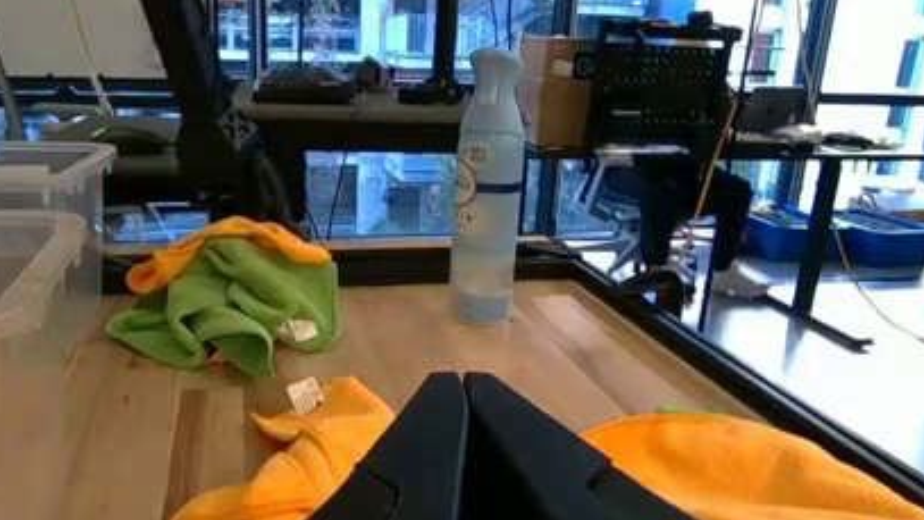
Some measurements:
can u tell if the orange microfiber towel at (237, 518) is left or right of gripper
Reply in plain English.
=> The orange microfiber towel at (237, 518) is positioned to the gripper's left.
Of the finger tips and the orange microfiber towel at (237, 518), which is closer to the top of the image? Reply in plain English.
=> The finger tips are closer to the top edge than the orange microfiber towel at (237, 518).
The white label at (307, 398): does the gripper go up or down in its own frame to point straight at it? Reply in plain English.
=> For pointing at the white label at (307, 398), the required vertical shift in the gripper's own frame is down.
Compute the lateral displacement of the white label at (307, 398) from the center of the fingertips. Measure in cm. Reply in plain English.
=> The lateral shift required before the jaws line up with the white label at (307, 398) is 7.5 cm left.
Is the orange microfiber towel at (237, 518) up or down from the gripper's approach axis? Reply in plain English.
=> In the gripper's own frame, the vertical direction toward the orange microfiber towel at (237, 518) is down.
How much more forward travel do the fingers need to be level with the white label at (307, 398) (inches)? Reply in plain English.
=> Moving straight along its axis, the tool tip reaches the level of the white label at (307, 398) after 13.6 in.
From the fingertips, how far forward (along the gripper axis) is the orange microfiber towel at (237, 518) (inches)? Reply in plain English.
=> Measured along the approach axis, the fingertips are short of the orange microfiber towel at (237, 518) by 7.1 in.
